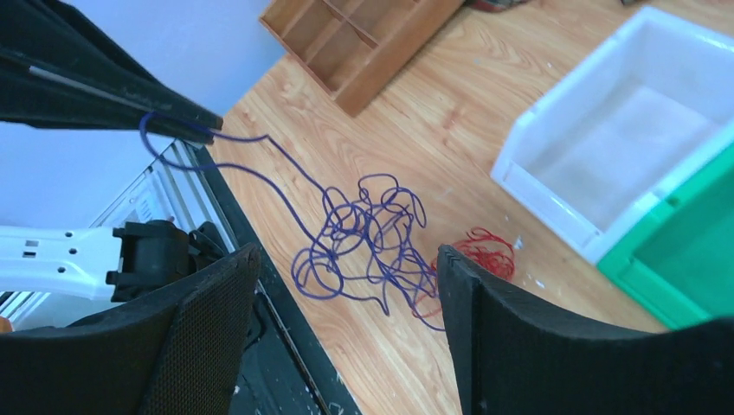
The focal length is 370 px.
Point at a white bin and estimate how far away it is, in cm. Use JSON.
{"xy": [620, 133], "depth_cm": 35.4}
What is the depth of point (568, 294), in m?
0.326
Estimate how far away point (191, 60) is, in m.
0.593
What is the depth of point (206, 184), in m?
0.598
